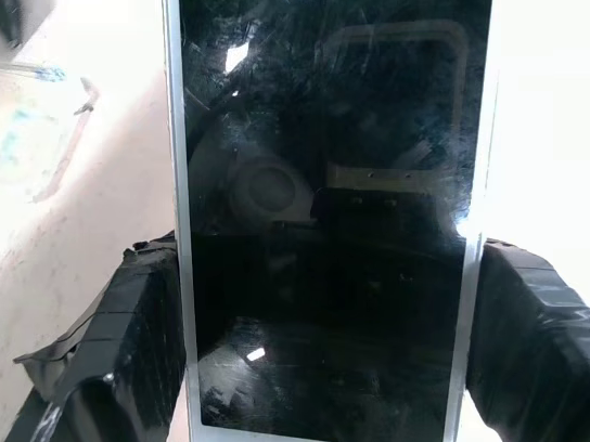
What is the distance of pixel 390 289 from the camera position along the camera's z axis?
0.073 m

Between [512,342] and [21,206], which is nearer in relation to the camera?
[512,342]

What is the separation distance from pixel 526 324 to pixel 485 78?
0.037m

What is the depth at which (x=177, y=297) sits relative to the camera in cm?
7.5

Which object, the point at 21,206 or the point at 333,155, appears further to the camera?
the point at 21,206

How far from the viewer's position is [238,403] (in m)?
0.080

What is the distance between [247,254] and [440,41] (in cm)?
4.5

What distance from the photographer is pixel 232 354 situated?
78 mm

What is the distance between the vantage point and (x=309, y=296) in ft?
0.244

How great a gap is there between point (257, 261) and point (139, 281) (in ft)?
0.065

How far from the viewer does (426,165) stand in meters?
0.067

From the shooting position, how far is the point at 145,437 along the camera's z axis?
6.4cm

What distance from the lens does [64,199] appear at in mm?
156

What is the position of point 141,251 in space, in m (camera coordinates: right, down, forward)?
(-0.028, 0.006, 0.077)

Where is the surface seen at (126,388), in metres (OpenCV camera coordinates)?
(-0.023, 0.023, 0.058)

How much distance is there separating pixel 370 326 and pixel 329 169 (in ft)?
0.091

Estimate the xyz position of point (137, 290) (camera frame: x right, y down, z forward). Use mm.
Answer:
(-24, 11, 65)

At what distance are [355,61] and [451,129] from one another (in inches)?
0.71

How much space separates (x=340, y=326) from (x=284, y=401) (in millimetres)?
18

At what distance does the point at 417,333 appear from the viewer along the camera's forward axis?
0.074 meters
